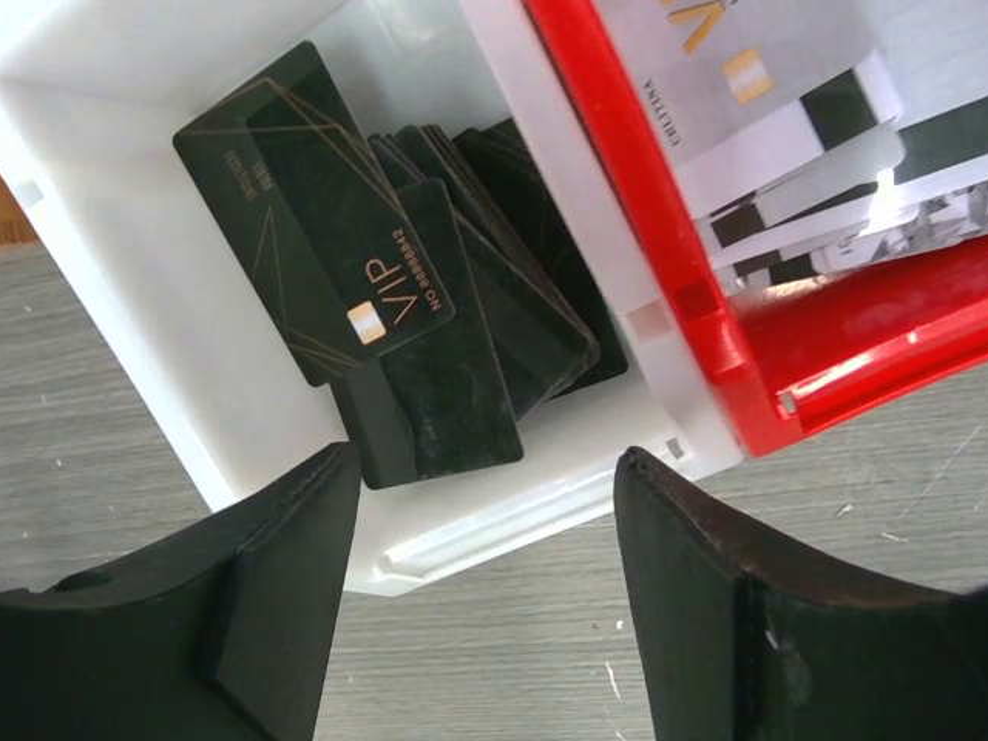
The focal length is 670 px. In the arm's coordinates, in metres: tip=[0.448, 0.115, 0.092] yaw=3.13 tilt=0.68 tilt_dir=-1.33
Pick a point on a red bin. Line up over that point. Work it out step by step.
Red bin: at (930, 278)
Going straight down, the gripper lands at: (516, 406)
Offset right in the picture ≈ 0.105 m
Offset up in the picture ≈ 0.038 m
Picture right, in the arm's axes = (cos(yaw), sin(yaw)) = (cos(3.13), sin(3.13)) = (-1.000, 0.012)
Picture up, in the arm's axes = (-sin(yaw), cos(yaw)) = (-0.012, -1.000)
Move = offset right × picture right + offset up × picture up = 0.105 × (-1.000, 0.012) + 0.038 × (-0.012, -1.000) = (-0.105, -0.037) m
New position = tip + move = (0.448, 0.115) + (-0.105, -0.037) = (0.343, 0.078) m
Distance to move = √((-0.105)² + (-0.037)²) = 0.111 m
Already lined up (within 0.02 m)? 0.111 ≥ 0.02, so no
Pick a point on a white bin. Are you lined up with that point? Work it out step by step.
White bin: at (127, 232)
Going straight down, the gripper lands at: (516, 406)
Offset right in the picture ≈ -0.092 m
Offset up in the picture ≈ 0.050 m
Picture right, in the arm's axes = (cos(yaw), sin(yaw)) = (cos(3.13), sin(3.13)) = (-1.000, 0.012)
Picture up, in the arm's axes = (-sin(yaw), cos(yaw)) = (-0.012, -1.000)
Move = offset right × picture right + offset up × picture up = -0.092 × (-1.000, 0.012) + 0.050 × (-0.012, -1.000) = (0.091, -0.051) m
New position = tip + move = (0.448, 0.115) + (0.091, -0.051) = (0.539, 0.064) m
Distance to move = √(0.091² + (-0.051)²) = 0.104 m
Lined up (within 0.02 m)? 0.104 ≥ 0.02, so no
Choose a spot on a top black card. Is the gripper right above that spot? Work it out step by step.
Top black card: at (312, 232)
Going straight down, the gripper lands at: (516, 406)
Offset right in the picture ≈ -0.060 m
Offset up in the picture ≈ 0.049 m
Picture right, in the arm's axes = (cos(yaw), sin(yaw)) = (cos(3.13), sin(3.13)) = (-1.000, 0.012)
Picture up, in the arm's axes = (-sin(yaw), cos(yaw)) = (-0.012, -1.000)
Move = offset right × picture right + offset up × picture up = -0.060 × (-1.000, 0.012) + 0.049 × (-0.012, -1.000) = (0.059, -0.050) m
New position = tip + move = (0.448, 0.115) + (0.059, -0.050) = (0.507, 0.065) m
Distance to move = √(0.059² + (-0.050)²) = 0.077 m
Lined up (within 0.02 m)? 0.077 ≥ 0.02, so no
